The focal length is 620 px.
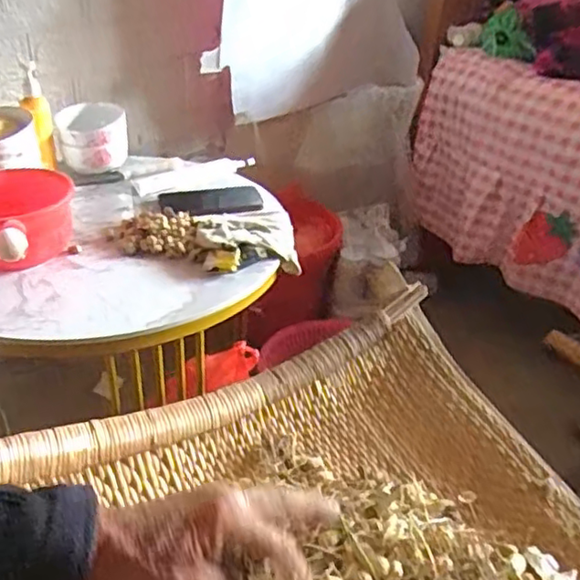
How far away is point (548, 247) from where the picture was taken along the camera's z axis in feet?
4.48

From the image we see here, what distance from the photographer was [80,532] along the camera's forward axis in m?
0.32

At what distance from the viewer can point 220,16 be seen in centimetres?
116.1

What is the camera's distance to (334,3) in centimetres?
148.5

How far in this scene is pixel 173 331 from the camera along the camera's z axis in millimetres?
739

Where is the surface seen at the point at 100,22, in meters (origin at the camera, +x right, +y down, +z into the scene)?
(-0.337, -0.464, 1.101)

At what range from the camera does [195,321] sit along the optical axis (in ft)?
2.47

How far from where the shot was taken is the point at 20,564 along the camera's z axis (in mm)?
307

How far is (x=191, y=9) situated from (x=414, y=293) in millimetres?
663

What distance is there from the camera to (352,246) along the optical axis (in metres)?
1.36

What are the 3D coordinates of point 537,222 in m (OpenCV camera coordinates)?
(0.477, -0.123, 1.367)

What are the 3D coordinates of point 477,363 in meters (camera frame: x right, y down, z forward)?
(0.399, 0.171, 1.453)

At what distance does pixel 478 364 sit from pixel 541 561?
2.835ft

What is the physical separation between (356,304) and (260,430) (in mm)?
664

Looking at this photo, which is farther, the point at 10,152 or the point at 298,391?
the point at 10,152

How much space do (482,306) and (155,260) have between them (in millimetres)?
871

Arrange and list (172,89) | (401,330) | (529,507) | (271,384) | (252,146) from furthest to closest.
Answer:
(252,146) > (172,89) > (401,330) > (271,384) > (529,507)

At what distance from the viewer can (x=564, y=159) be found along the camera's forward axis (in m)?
1.29

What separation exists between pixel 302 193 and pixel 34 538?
1209 millimetres

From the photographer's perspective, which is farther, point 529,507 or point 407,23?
point 407,23

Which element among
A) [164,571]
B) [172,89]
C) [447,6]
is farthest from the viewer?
[447,6]

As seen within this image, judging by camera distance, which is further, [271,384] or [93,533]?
[271,384]

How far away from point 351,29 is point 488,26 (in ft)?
0.94
